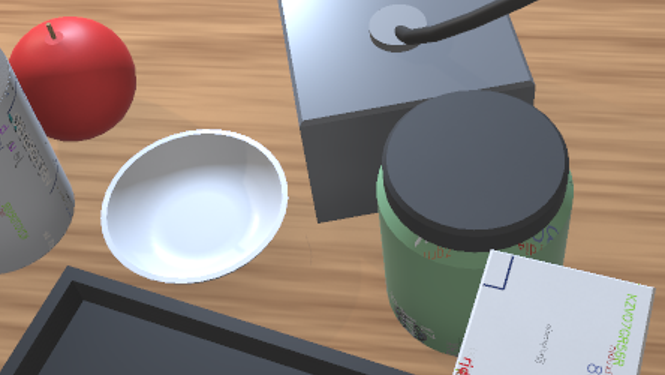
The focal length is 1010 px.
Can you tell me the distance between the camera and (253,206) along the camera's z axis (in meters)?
0.53

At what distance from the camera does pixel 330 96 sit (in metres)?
0.47

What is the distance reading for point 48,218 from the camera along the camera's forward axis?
20.37 inches

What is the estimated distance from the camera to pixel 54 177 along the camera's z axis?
0.52 m

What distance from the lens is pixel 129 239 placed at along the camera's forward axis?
1.710 feet

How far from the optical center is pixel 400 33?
476 mm
